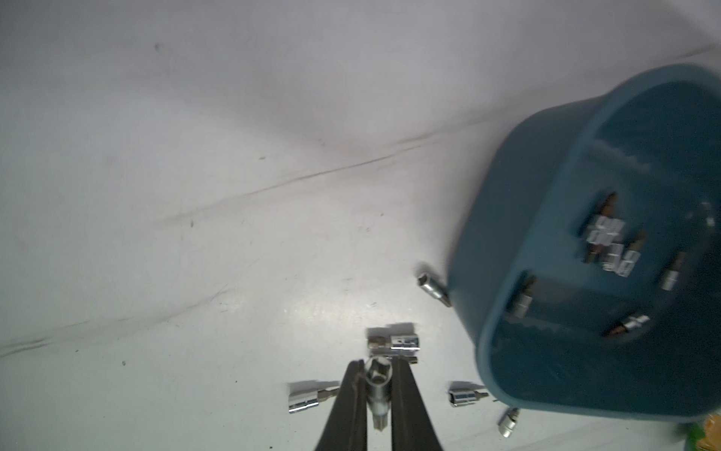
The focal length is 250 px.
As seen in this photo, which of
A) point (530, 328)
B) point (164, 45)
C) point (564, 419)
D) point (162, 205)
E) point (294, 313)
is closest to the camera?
point (164, 45)

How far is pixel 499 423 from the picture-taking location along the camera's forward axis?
0.836 ft

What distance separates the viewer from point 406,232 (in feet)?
0.541

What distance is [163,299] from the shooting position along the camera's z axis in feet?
0.493

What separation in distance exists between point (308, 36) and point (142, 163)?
0.101 m

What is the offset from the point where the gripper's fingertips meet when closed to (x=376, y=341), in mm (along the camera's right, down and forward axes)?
(7, 29, 87)

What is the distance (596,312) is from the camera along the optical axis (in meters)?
0.220

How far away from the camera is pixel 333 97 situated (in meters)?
0.132

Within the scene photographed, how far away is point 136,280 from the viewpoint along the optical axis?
0.144 m

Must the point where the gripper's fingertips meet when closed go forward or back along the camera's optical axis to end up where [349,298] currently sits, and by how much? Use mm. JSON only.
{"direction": "forward", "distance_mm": 78}

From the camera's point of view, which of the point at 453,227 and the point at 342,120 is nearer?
the point at 342,120

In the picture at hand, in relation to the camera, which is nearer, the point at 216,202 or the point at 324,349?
the point at 216,202

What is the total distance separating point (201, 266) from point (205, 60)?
0.102 metres

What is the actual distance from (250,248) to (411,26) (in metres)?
0.143

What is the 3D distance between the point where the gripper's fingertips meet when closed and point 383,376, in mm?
12

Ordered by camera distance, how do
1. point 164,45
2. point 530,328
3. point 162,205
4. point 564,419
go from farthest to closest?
point 564,419 > point 530,328 > point 162,205 > point 164,45

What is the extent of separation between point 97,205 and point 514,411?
1.178 ft

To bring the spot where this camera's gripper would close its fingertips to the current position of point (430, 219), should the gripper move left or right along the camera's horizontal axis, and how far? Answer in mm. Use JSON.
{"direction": "right", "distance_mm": 42}

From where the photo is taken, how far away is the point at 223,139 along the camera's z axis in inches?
5.07

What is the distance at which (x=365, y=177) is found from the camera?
148 millimetres

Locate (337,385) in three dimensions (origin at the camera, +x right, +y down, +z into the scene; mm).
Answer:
(-23, 118, 198)

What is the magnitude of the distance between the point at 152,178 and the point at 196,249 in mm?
41

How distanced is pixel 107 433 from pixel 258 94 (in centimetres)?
23.6

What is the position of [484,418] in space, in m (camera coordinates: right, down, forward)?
(0.116, 0.178, 0.247)

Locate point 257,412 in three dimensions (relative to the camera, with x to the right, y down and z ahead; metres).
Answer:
(-0.083, 0.135, 0.192)

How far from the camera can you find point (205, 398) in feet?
0.588

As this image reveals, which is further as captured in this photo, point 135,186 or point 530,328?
point 530,328
